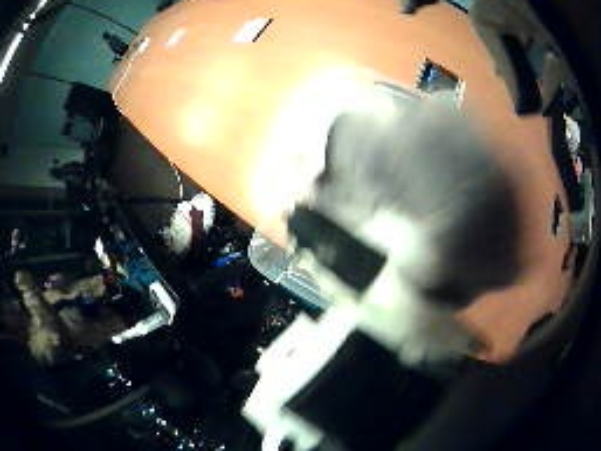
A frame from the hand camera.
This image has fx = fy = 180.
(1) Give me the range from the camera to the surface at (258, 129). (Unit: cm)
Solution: Maybe 51.5 centimetres.
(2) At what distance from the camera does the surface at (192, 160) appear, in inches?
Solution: 23.5 inches from the camera.
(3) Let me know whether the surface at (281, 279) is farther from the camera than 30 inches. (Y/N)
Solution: N
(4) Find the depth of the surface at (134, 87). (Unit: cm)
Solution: 74.1 centimetres.
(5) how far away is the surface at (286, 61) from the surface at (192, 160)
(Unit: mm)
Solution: About 529 millimetres apart.
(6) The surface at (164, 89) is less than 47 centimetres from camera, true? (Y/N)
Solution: N
